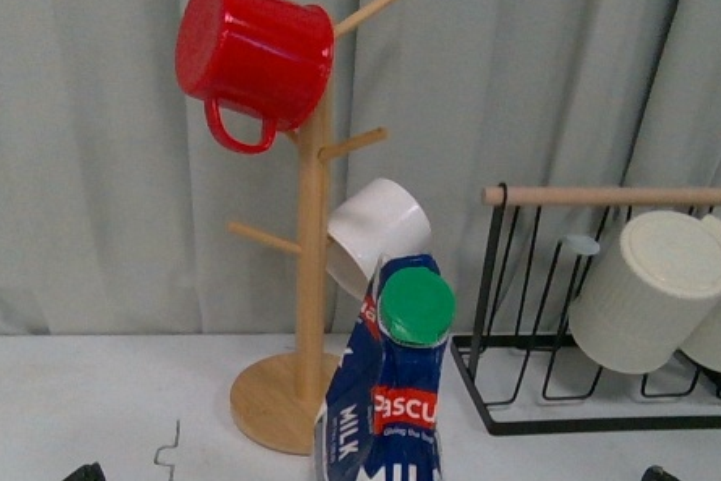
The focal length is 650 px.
Along the gripper's pointing direction, would the cup at (253, 49) lie beyond a 0.1 m advance? (Y/N)
Y
What two moves in the plane at right angles to the fingers would put the TCP in line with the cup at (253, 49)? Use m.
left 0.034 m, up 0.030 m
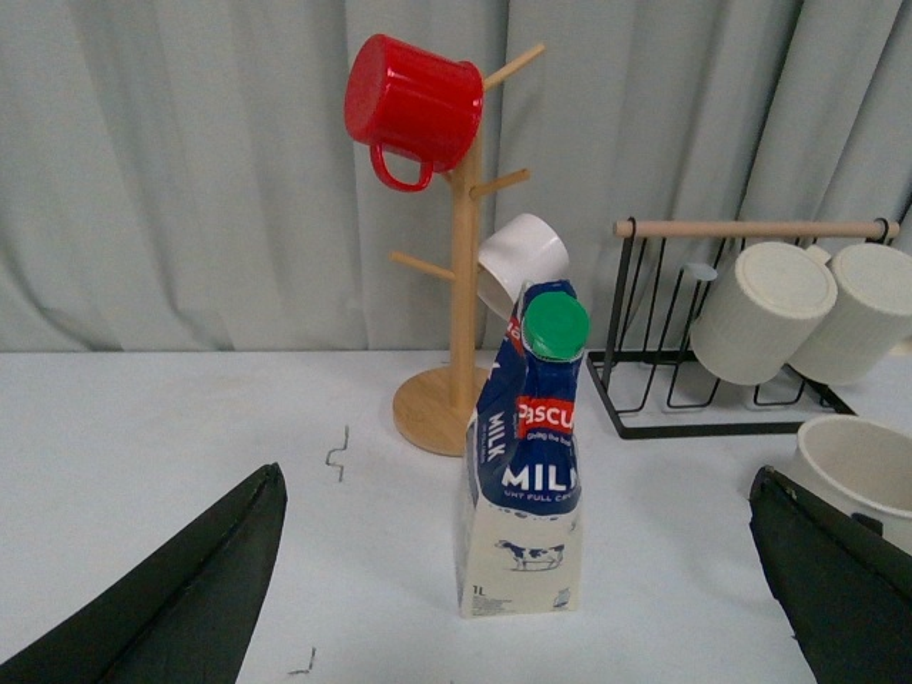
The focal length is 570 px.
Along the gripper's pointing direction, would the cup at (413, 100) lie beyond a 0.42 m advance? (Y/N)
N
What two moves in the plane at right angles to the fingers would put the TCP in line with the cup at (413, 100)? Use m.
left 0.034 m, up 0.029 m
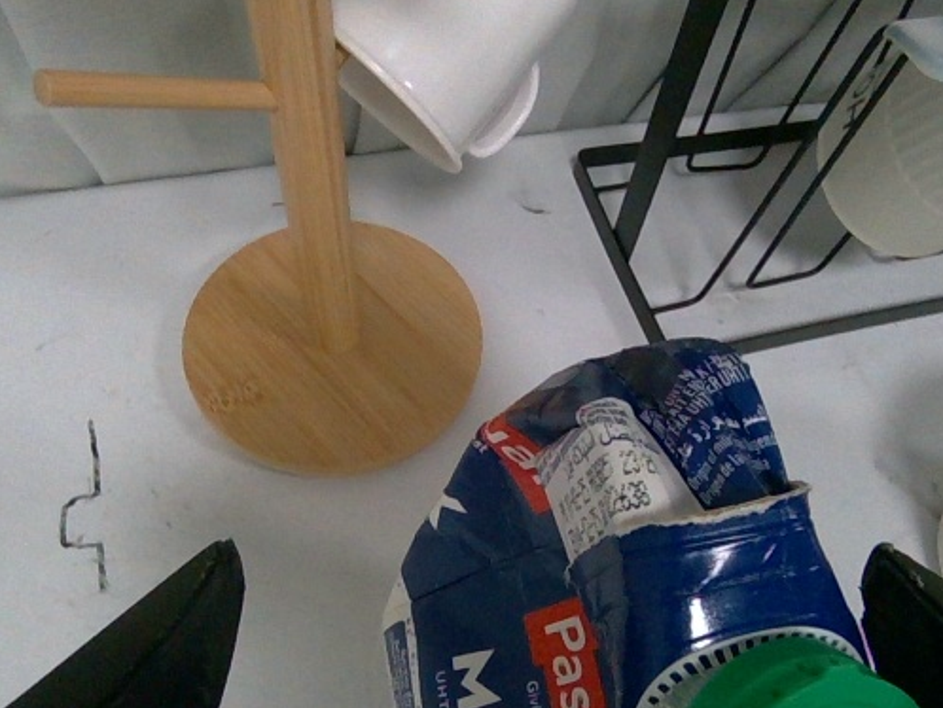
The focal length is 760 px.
Along the gripper's pointing direction, would the cup at (451, 10) lie beyond a 0.09 m advance? (Y/N)
Y
What two moves in the plane at right angles to the fingers would put the TCP in line with the cup at (451, 10)? Use m.
left 0.014 m, up 0.056 m
